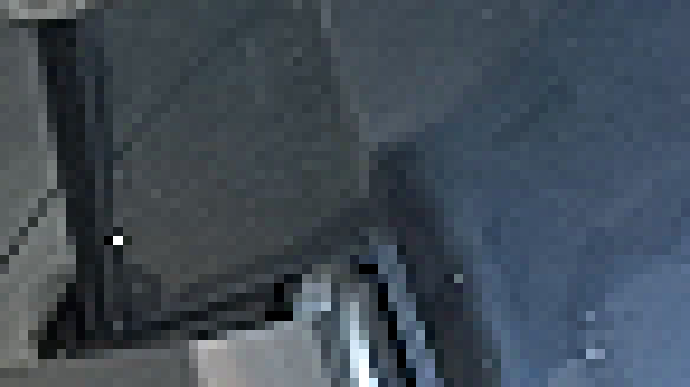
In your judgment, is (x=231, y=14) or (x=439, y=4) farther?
(x=231, y=14)

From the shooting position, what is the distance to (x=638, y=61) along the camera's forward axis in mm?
407

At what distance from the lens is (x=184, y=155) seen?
51.4cm

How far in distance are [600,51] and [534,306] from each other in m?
0.125

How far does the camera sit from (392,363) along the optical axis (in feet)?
1.181

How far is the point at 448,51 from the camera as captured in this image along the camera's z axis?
43.9 centimetres

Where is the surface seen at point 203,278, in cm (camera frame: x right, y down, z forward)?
(-8.4, 5.0, 48.0)

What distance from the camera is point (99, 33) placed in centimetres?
57.8

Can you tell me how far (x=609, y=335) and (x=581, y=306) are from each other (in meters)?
0.017

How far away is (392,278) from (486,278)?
53 millimetres

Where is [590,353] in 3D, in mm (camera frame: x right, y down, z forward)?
(110, 73, 384)

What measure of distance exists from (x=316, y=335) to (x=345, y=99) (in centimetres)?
16.9

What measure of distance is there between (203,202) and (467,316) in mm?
181

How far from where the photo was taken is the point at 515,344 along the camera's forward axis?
0.395m

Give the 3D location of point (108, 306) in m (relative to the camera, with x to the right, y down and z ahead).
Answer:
(-0.146, 0.070, 0.492)

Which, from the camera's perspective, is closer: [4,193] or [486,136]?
[486,136]

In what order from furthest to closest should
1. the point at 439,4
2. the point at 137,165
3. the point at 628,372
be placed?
the point at 137,165 → the point at 439,4 → the point at 628,372

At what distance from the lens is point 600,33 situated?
416 millimetres

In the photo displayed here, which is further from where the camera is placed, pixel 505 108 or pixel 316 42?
pixel 316 42

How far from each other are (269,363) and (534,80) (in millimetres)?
212

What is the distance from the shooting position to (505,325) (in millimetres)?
398

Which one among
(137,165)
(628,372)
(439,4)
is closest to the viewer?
(628,372)

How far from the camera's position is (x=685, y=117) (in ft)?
1.295
